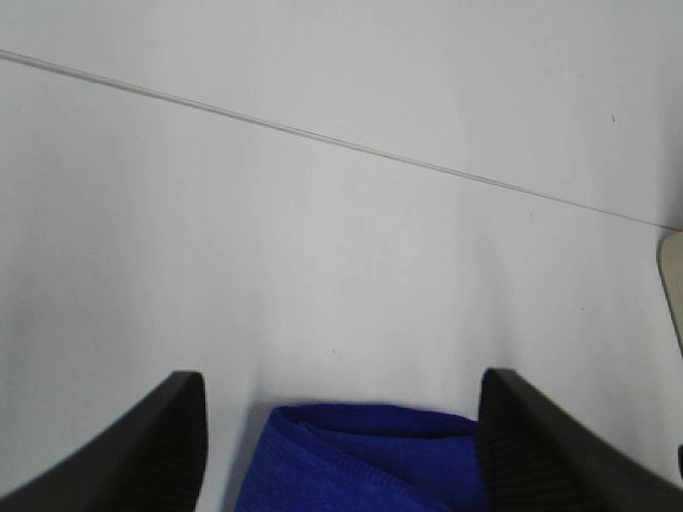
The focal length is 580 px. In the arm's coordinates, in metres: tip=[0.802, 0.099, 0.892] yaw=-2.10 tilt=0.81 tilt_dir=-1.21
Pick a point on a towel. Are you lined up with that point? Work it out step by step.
Towel: pixel (356, 499)
Going straight down, the gripper lands at: (121, 403)
Offset right in the image ≈ 0.092 m
Offset up in the image ≈ -0.040 m
Image right, in the arm's axes = (cos(yaw), sin(yaw)) = (cos(-2.10), sin(-2.10)) = (-0.505, -0.863)
Image up, in the arm's axes = (-sin(yaw), cos(yaw)) = (0.863, -0.505)
Move = offset right × image right + offset up × image up = 0.092 × (-0.505, -0.863) + (-0.040) × (0.863, -0.505) = (-0.081, -0.059) m
Goal = tip + move = (0.802, 0.099) + (-0.081, -0.059) = (0.721, 0.040) m
Length of the move = √((-0.081)² + (-0.059)²) = 0.100 m
Lined up (within 0.02 m)? 0.100 ≥ 0.02, so no
